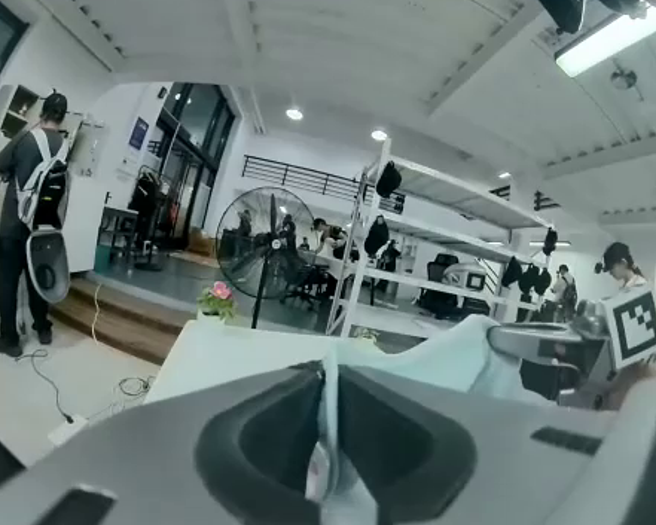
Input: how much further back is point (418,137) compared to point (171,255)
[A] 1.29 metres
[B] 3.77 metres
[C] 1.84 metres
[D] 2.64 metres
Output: [C]
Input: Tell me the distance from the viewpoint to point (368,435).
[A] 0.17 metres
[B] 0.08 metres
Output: [B]
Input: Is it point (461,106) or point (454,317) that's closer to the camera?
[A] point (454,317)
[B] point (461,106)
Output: [B]
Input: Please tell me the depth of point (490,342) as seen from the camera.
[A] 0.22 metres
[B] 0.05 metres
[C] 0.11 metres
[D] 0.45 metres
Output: [A]
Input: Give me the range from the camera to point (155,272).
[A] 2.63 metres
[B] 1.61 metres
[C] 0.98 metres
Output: [A]
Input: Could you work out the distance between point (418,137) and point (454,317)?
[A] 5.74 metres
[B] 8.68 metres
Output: [A]
